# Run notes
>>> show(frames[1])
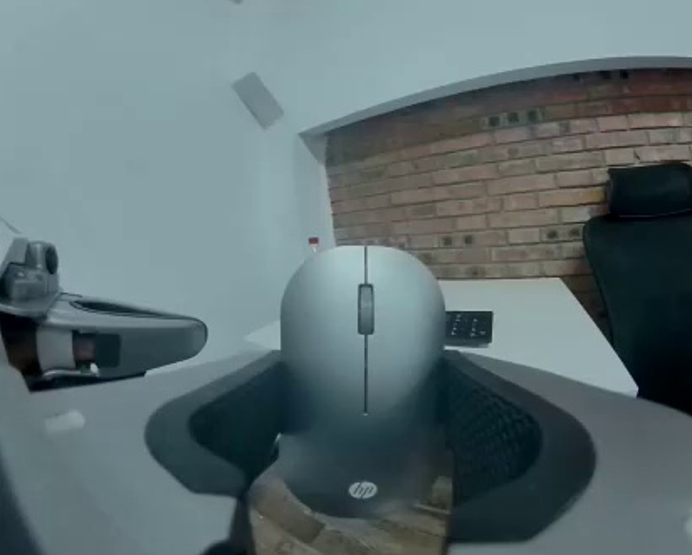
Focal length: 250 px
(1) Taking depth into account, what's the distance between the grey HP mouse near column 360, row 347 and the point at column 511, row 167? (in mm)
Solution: about 914 mm
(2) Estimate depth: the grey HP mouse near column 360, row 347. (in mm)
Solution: about 84 mm
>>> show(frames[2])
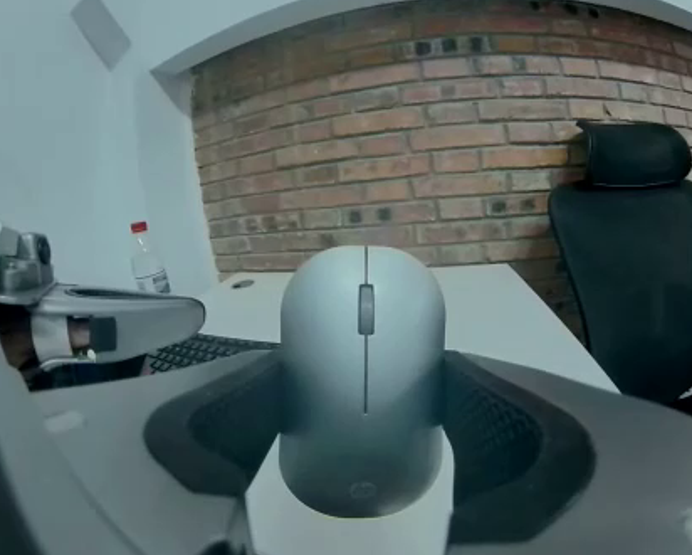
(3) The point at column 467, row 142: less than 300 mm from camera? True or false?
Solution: false
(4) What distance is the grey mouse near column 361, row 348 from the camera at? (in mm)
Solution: about 82 mm
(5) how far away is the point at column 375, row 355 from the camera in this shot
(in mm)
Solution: about 82 mm
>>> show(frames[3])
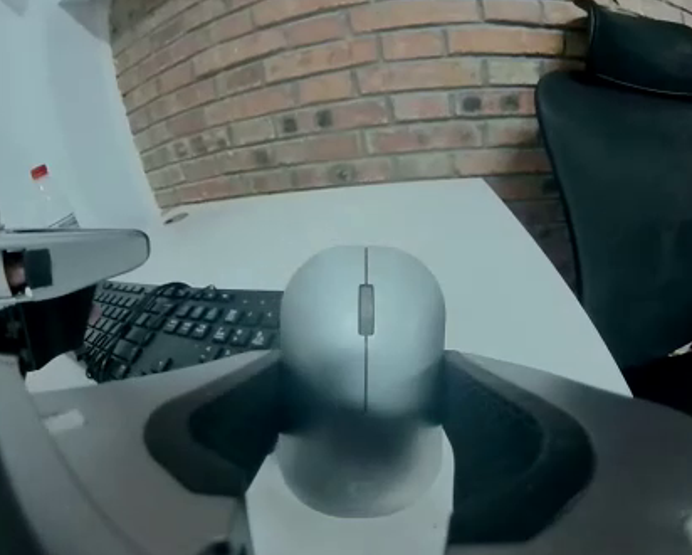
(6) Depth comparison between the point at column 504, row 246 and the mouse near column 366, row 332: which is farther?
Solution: the point at column 504, row 246
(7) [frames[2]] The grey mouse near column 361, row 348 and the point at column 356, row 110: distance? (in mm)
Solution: about 635 mm
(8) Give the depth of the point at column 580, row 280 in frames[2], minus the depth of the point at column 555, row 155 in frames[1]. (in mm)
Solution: -235 mm
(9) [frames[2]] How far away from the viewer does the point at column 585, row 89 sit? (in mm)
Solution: about 366 mm
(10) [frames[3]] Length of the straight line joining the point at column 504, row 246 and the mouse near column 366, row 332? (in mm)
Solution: about 257 mm
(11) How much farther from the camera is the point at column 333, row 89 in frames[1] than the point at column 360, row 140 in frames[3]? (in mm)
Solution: 356 mm
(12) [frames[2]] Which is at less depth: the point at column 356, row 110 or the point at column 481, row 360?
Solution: the point at column 481, row 360
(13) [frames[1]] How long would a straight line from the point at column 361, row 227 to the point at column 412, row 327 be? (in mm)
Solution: about 1012 mm
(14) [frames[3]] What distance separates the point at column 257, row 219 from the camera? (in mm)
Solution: about 459 mm
